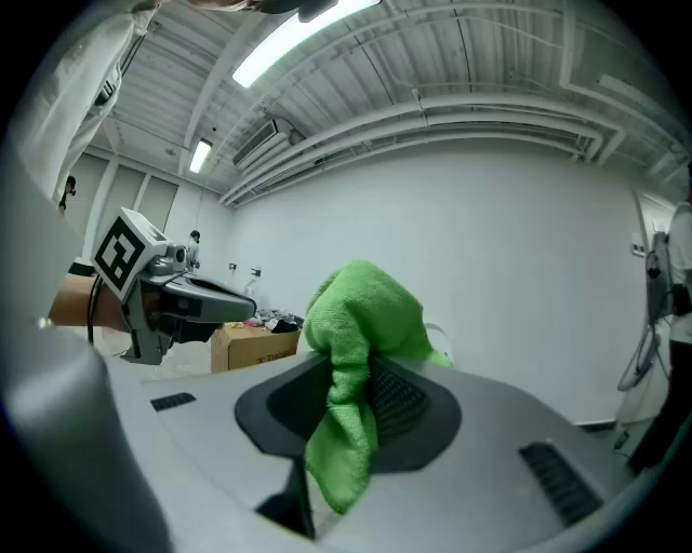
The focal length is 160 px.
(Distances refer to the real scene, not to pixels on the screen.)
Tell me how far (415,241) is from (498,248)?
602 millimetres

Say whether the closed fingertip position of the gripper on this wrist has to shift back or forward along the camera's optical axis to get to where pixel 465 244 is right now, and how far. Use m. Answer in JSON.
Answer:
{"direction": "forward", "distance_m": 0.891}

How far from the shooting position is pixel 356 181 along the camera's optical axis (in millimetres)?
1620

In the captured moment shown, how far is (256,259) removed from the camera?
95.75 inches

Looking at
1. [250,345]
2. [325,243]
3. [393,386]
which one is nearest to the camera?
[393,386]

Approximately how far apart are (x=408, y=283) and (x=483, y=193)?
3.017 feet

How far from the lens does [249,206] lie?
3095 mm

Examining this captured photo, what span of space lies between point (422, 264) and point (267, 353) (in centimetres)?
143.0

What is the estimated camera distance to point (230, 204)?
135.87 inches

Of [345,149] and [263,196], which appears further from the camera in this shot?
[263,196]

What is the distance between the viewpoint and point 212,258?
311.2 cm

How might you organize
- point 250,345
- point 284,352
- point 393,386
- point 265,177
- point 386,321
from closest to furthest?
point 393,386, point 386,321, point 250,345, point 284,352, point 265,177

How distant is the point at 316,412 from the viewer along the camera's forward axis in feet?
0.275

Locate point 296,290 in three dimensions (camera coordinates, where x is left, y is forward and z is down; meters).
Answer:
(0.596, 1.810, 0.194)

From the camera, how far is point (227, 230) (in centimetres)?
339.3

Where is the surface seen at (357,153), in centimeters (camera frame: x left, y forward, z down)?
(-9.4, 159.6, -134.0)

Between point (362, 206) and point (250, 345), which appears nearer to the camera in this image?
point (250, 345)

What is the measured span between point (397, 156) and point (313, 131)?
1.148 meters

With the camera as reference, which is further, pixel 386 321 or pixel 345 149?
pixel 345 149

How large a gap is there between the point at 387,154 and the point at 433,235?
104.4cm

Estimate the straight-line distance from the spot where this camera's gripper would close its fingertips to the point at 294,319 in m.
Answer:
1.606

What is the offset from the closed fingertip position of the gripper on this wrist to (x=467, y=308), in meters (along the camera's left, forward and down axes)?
(-0.789, 0.822, 0.180)

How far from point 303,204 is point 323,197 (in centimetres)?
36.0

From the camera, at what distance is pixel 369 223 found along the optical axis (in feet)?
4.752

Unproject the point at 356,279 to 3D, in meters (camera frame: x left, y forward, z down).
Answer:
(-0.005, 0.110, 0.004)

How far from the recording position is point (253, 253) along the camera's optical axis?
8.357 feet

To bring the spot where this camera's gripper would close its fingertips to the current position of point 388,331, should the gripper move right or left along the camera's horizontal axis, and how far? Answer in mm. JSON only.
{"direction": "right", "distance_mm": 33}
